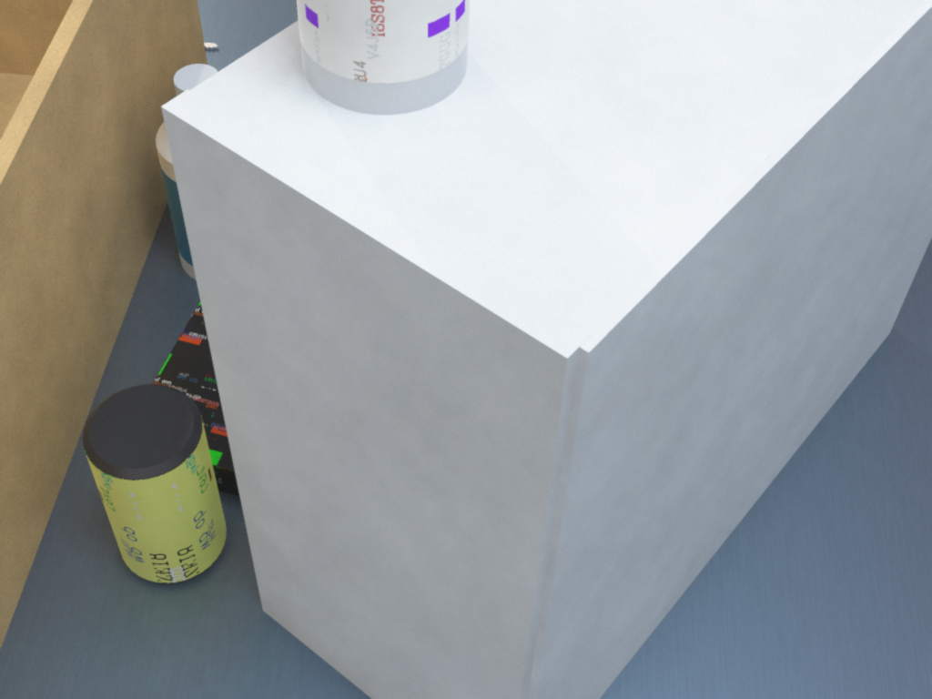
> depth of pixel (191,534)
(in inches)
29.3 inches
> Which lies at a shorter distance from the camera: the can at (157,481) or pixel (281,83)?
Pixel (281,83)
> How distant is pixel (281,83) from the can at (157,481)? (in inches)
11.5 inches
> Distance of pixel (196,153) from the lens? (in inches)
18.7 inches
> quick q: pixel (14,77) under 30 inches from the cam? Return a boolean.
False
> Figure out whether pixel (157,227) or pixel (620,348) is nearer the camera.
Pixel (620,348)
